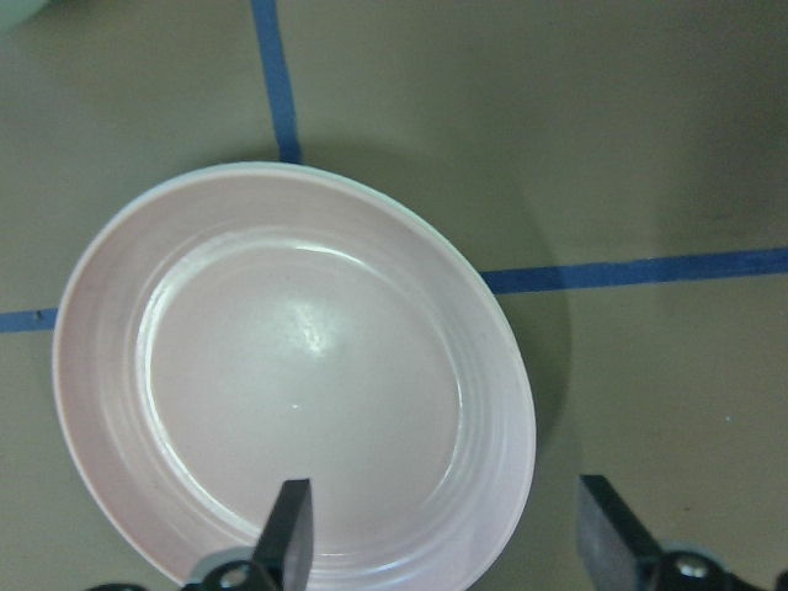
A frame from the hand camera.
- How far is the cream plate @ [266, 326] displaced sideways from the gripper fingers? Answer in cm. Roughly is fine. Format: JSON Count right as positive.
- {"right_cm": -7}
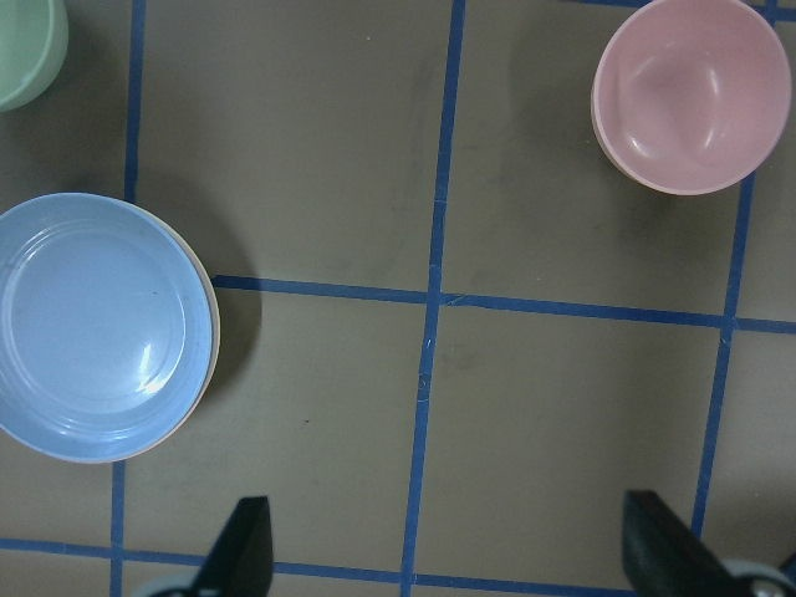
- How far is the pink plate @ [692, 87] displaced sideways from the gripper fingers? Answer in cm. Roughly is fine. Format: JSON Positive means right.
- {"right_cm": 21}
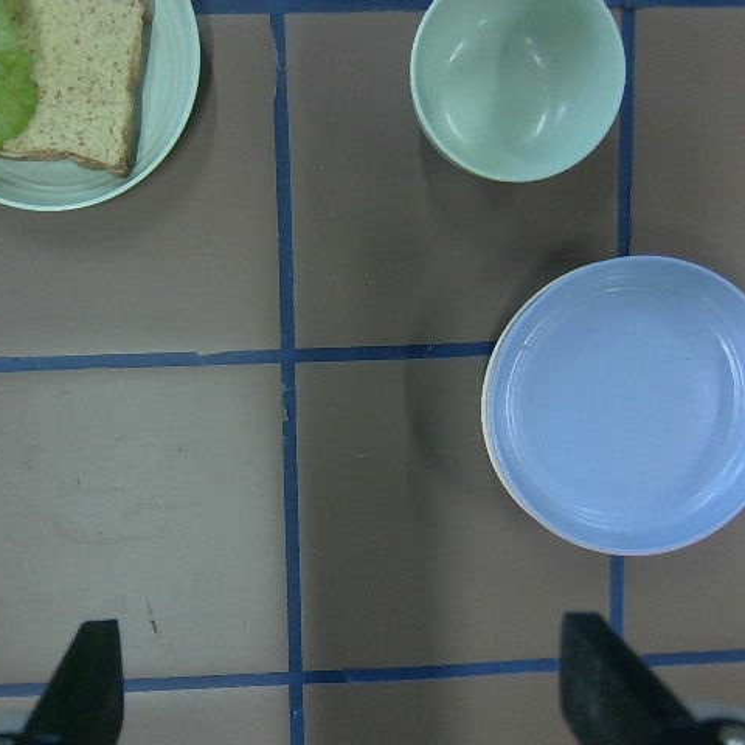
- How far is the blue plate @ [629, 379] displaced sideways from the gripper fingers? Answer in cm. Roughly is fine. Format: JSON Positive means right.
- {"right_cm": 23}
